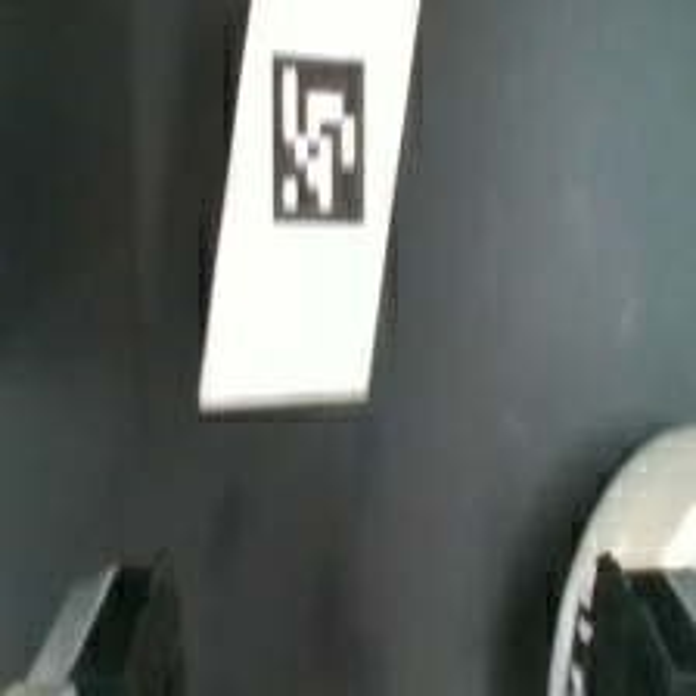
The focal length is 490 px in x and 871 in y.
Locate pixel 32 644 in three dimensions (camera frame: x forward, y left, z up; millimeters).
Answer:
(130, 85, -45)

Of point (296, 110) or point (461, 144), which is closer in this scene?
point (296, 110)

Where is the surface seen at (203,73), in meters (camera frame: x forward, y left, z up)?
(0.135, 0.041, 0.042)

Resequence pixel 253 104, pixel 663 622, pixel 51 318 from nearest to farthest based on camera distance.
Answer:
pixel 663 622 < pixel 253 104 < pixel 51 318

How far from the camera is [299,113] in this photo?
0.341 feet

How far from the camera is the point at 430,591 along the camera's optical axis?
0.14 metres

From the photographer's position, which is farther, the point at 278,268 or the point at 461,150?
the point at 461,150

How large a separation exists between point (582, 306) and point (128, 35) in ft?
0.45

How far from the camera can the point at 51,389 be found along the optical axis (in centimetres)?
13.0

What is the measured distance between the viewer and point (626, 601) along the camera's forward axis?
2.97 inches

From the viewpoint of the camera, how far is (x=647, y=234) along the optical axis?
15.4 centimetres

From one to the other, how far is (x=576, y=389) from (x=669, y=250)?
0.04 m

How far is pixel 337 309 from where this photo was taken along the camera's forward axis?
0.10 m

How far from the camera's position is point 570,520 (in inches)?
5.90

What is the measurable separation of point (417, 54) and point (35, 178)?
0.11 m

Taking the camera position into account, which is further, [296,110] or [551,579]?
[551,579]

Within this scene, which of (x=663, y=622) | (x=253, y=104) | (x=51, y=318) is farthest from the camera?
(x=51, y=318)

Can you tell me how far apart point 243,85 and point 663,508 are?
0.411ft

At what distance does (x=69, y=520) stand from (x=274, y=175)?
0.08m

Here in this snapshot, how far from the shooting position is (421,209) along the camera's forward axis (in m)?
0.14

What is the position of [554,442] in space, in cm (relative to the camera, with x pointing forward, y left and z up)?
(14.9, -6.1, -1.7)

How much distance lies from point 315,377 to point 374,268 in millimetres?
18

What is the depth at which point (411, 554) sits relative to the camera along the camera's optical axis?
0.470 ft
